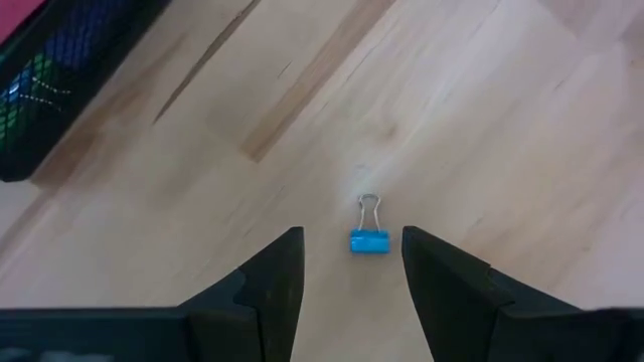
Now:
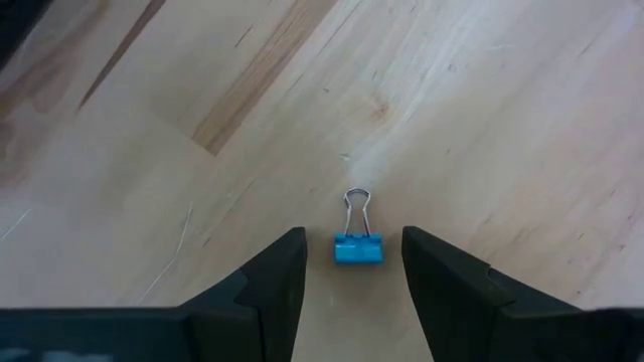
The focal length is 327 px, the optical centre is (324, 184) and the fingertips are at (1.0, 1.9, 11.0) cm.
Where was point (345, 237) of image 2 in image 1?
[360, 231]
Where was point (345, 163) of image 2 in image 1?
[361, 173]
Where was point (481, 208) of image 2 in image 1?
[472, 211]
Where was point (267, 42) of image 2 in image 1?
[300, 76]
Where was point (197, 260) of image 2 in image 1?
[239, 247]
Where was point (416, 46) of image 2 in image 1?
[419, 80]
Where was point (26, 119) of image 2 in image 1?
[113, 130]
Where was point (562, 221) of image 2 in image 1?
[541, 224]
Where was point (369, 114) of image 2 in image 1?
[381, 134]
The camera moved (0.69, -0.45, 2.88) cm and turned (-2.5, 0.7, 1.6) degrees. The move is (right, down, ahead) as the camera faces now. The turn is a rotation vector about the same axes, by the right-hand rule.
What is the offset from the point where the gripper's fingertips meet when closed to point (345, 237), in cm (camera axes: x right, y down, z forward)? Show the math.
Match in image 1: (360, 231)
Lens distortion: small
Without the rotation = (360, 231) rotated by (2.5, -0.7, -1.6) degrees = (357, 216)
Shift in y = 216 - 237 = -21 px
Pixels from centre = 216 - 184 = 32 px
Depth = (focal length × move down - pixels from centre × move ahead) / shift = (327 × (-0.45) - 32 × 2.88) / (-21) = (-147.15 - 92.16) / (-21) = -239.31 / (-21) = 11.4 cm
Right of the camera = (x - centre x) × depth / focal length = (345 - 324) × 11.4 / 327 = 0.7 cm
Down from the camera = (y - centre y) × depth / focal length = (237 - 184) × 11.4 / 327 = 1.8 cm
From the fingertips = (right, down, depth) - fingertips = (0.7, 1.8, 11.4) - (1.0, 1.9, 11.0) = (-0.3, -0.1, 0.4) cm
Is that point where the fingertips would close? yes
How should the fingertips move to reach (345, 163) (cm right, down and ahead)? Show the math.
Match in image 1: (361, 173)
Lens distortion: small, but there's too little parallax to triangulate reliably
Depth by eye ≈ 12.0 cm
Right of the camera = (x - centre x) × depth / focal length = (345 - 324) × 12.0 / 327 = 0.8 cm
Down from the camera = (y - centre y) × depth / focal length = (163 - 184) × 12.0 / 327 = -0.8 cm
From the fingertips = (right, down, depth) - fingertips = (0.8, -0.8, 12.0) - (1.0, 1.9, 11.0) = (-0.2, -2.7, 1.0) cm
Is that point where the fingertips would close? no
